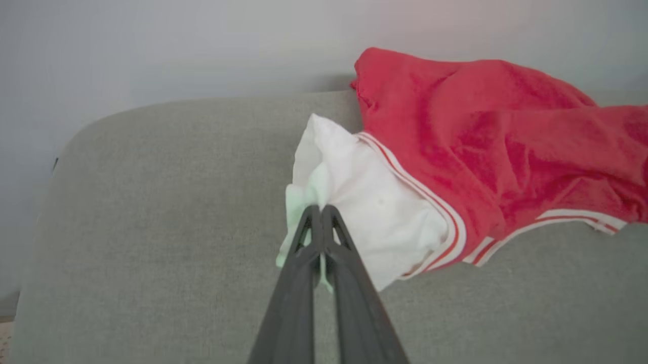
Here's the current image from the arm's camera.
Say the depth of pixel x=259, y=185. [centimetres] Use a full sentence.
Pixel x=259, y=185 appears at a camera distance of 25.5cm.

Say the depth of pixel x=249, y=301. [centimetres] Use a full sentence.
Pixel x=249, y=301 appears at a camera distance of 20.8cm.

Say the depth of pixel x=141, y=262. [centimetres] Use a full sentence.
Pixel x=141, y=262 appears at a camera distance of 22.5cm.

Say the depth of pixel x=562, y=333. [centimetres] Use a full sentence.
Pixel x=562, y=333 appears at a camera distance of 19.3cm.

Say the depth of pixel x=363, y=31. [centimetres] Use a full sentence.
Pixel x=363, y=31 appears at a camera distance of 33.9cm.

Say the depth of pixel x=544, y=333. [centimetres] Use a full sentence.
Pixel x=544, y=333 appears at a camera distance of 19.4cm.

